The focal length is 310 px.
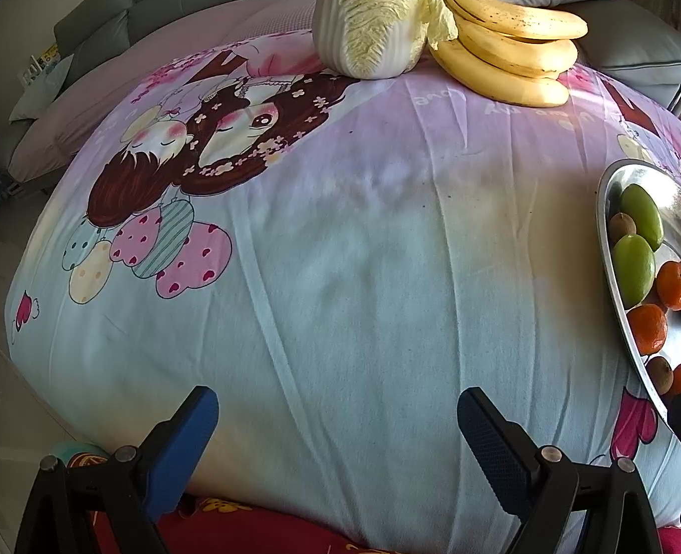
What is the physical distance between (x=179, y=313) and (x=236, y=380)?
0.216 ft

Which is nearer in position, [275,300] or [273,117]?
[275,300]

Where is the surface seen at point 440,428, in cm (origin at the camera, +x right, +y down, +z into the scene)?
(5.2, 7.7, 13.8)

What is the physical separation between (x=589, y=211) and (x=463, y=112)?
13.7 cm

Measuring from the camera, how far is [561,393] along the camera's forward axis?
0.131m

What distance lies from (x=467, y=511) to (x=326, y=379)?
109 millimetres

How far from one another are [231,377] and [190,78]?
424mm

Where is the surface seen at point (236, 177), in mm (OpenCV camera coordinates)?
(-85, -83, 234)

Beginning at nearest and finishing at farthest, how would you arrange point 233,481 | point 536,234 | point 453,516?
point 453,516 < point 233,481 < point 536,234

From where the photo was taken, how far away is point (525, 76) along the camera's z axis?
0.221 m

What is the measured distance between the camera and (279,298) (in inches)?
7.18

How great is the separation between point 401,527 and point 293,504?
5.9cm

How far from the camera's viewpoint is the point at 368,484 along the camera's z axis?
0.130 meters

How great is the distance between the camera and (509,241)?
0.579 feet

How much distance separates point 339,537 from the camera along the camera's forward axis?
0.116m

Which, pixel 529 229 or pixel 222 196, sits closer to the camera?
pixel 529 229

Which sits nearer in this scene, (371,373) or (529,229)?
(371,373)

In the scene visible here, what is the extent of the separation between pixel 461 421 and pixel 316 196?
169 millimetres

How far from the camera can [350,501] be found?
0.416 ft

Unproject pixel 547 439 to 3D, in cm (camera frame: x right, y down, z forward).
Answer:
(11.5, 8.6, 12.2)

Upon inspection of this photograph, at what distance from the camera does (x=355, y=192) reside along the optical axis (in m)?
0.208

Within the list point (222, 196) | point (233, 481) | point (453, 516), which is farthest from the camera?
point (222, 196)

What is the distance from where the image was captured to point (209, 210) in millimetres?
223
